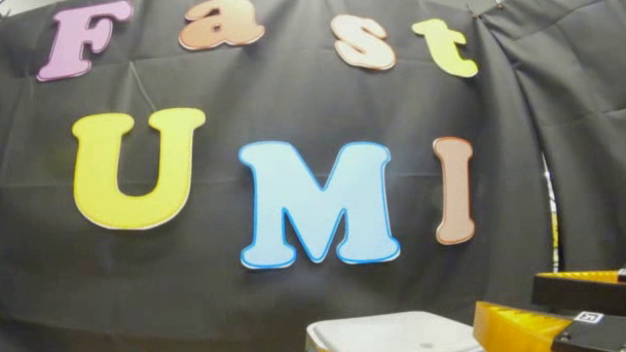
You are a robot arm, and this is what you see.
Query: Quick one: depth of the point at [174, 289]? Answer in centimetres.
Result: 67.4
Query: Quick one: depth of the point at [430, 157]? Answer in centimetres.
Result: 95.8
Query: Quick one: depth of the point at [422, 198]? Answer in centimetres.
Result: 91.1
